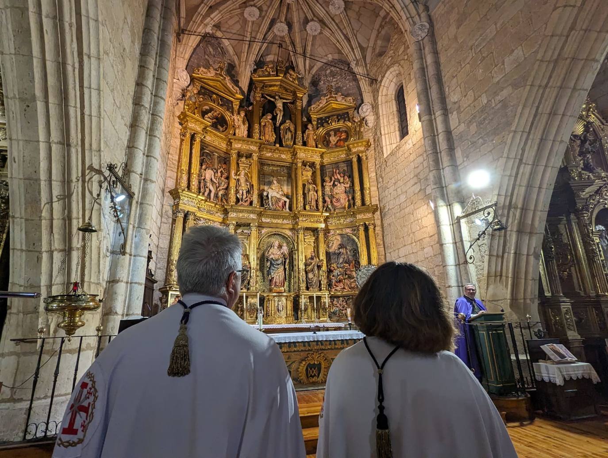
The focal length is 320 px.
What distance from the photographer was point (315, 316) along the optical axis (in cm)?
872

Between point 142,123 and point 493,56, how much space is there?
20.1 ft

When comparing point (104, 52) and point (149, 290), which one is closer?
point (104, 52)

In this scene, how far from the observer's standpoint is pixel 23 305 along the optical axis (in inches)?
126

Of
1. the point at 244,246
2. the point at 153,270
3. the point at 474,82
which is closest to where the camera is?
the point at 474,82

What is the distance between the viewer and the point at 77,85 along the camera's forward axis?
11.6 feet

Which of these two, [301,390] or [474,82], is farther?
[474,82]

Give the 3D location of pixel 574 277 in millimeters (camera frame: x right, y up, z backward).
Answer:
(5843, -1048, -6957)

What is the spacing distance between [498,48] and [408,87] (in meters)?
3.41

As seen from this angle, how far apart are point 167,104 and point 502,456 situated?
9409mm

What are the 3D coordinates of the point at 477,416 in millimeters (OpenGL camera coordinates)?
(551, -595, -1021)

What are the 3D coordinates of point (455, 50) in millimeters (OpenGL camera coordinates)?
(3142, 3692, -6668)

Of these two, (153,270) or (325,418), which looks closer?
(325,418)

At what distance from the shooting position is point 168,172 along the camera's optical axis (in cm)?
862

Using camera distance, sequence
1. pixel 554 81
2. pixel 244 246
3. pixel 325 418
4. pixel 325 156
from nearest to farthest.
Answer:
pixel 325 418
pixel 554 81
pixel 244 246
pixel 325 156

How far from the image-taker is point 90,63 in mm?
3617

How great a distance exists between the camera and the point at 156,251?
304 inches

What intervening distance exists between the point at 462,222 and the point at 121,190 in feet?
19.1

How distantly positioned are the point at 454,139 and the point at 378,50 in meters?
6.01

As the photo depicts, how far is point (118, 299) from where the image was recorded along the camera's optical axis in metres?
4.32

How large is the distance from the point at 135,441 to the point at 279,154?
397 inches

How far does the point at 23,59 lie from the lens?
314 cm

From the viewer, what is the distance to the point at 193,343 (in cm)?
101
